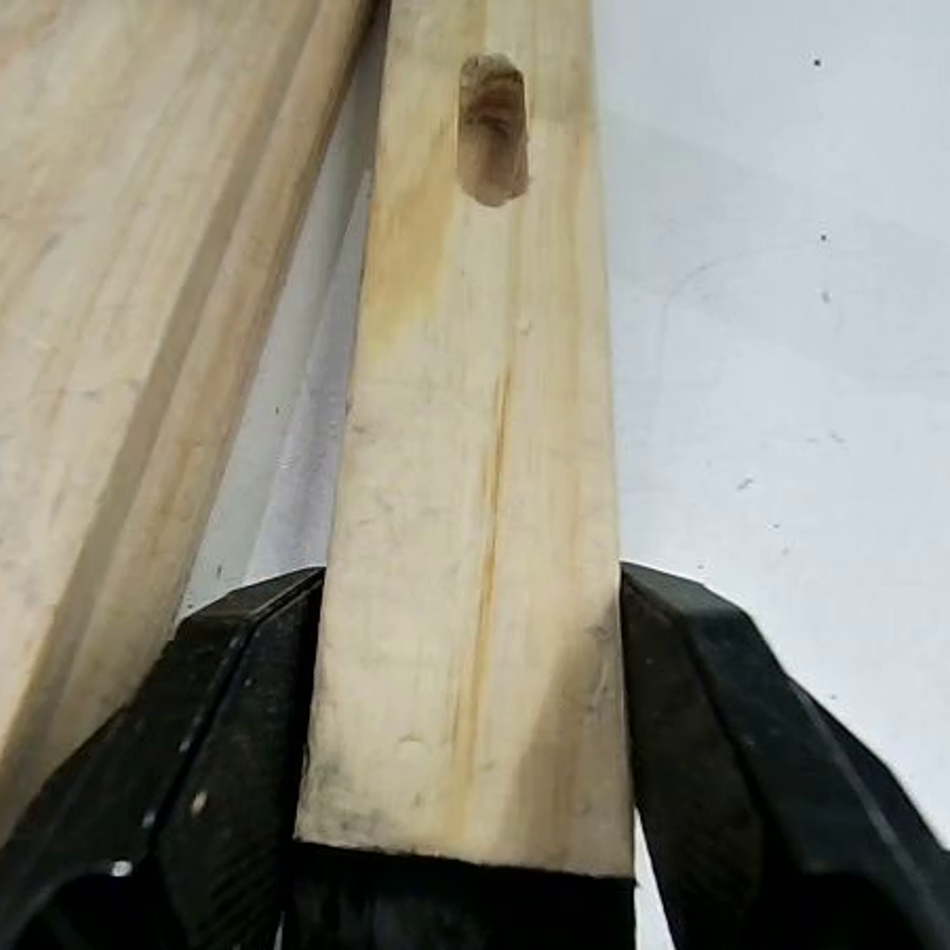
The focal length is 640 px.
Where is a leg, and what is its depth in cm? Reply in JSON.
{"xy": [479, 462], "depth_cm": 9.2}
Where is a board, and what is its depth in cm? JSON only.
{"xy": [38, 317], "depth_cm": 8.3}
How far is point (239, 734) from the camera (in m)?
0.065
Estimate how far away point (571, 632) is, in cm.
8.5
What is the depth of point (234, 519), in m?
0.110
